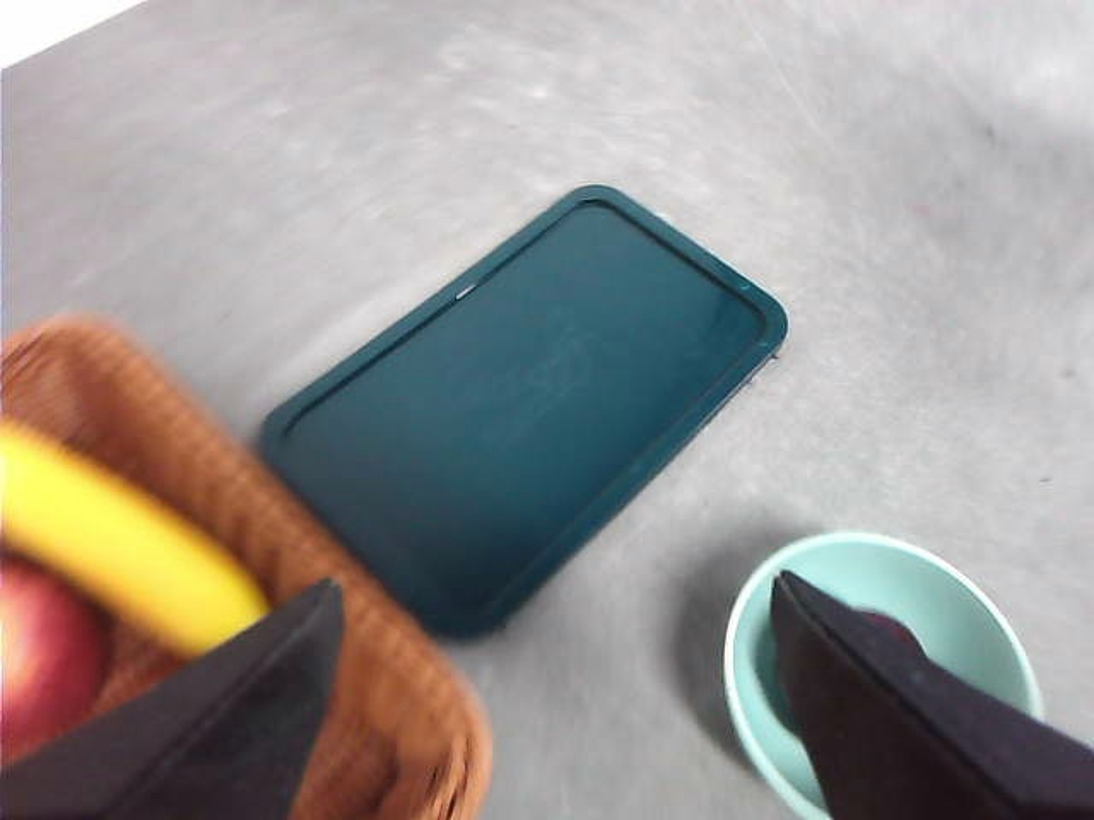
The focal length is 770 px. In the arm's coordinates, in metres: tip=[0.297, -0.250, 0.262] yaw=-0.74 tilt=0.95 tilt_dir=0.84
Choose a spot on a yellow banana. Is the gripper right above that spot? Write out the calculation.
Yellow banana: at (74, 516)
Going straight down, the gripper lands at: (576, 807)
Gap right in the picture ~ -0.204 m
Gap up in the picture ~ 0.100 m
Picture right, in the arm's axes = (cos(yaw), sin(yaw)) = (cos(-0.74), sin(-0.74)) = (0.738, -0.674)
Picture up, in the arm's axes = (-sin(yaw), cos(yaw)) = (0.674, 0.738)
Move = gap right * picture right + gap up * picture up = -0.204 * (0.738, -0.674) + 0.100 * (0.674, 0.738) = (-0.083, 0.211) m
New position = tip + move = (0.297, -0.250) + (-0.083, 0.211) = (0.214, -0.039) m
Distance to move = sqrt((-0.083)**2 + 0.211**2) = 0.227 m
Lined up (within 0.02 m)? 0.227 >= 0.02, so no
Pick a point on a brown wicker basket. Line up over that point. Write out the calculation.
Brown wicker basket: at (400, 752)
Going straight down, the gripper lands at: (576, 807)
Gap right in the picture ~ -0.070 m
Gap up in the picture ~ 0.017 m
Picture right, in the arm's axes = (cos(yaw), sin(yaw)) = (cos(-0.74), sin(-0.74)) = (0.738, -0.674)
Picture up, in the arm's axes = (-sin(yaw), cos(yaw)) = (0.674, 0.738)
Move = gap right * picture right + gap up * picture up = -0.070 * (0.738, -0.674) + 0.017 * (0.674, 0.738) = (-0.040, 0.060) m
New position = tip + move = (0.297, -0.250) + (-0.040, 0.060) = (0.257, -0.190) m
Distance to move = sqrt((-0.040)**2 + 0.060**2) = 0.072 m
Already lined up (within 0.02 m)? 0.072 >= 0.02, so no
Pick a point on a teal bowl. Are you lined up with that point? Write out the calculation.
Teal bowl: at (879, 573)
Going straight down, the gripper lands at: (576, 807)
Gap right in the picture ~ 0.136 m
Gap up in the picture ~ 0.089 m
Picture right, in the arm's axes = (cos(yaw), sin(yaw)) = (cos(-0.74), sin(-0.74)) = (0.738, -0.674)
Picture up, in the arm's axes = (-sin(yaw), cos(yaw)) = (0.674, 0.738)
Move = gap right * picture right + gap up * picture up = 0.136 * (0.738, -0.674) + 0.089 * (0.674, 0.738) = (0.160, -0.026) m
New position = tip + move = (0.297, -0.250) + (0.160, -0.026) = (0.457, -0.276) m
Distance to move = sqrt(0.160**2 + (-0.026)**2) = 0.162 m
Lined up (within 0.02 m)? 0.162 >= 0.02, so no
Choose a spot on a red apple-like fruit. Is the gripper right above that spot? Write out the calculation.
Red apple-like fruit: at (55, 639)
Going straight down, the gripper lands at: (576, 807)
Gap right in the picture ~ -0.191 m
Gap up in the picture ~ 0.048 m
Picture right, in the arm's axes = (cos(yaw), sin(yaw)) = (cos(-0.74), sin(-0.74)) = (0.738, -0.674)
Picture up, in the arm's axes = (-sin(yaw), cos(yaw)) = (0.674, 0.738)
Move = gap right * picture right + gap up * picture up = -0.191 * (0.738, -0.674) + 0.048 * (0.674, 0.738) = (-0.109, 0.164) m
New position = tip + move = (0.297, -0.250) + (-0.109, 0.164) = (0.188, -0.086) m
Distance to move = sqrt((-0.109)**2 + 0.164**2) = 0.197 m
Lined up (within 0.02 m)? 0.197 >= 0.02, so no
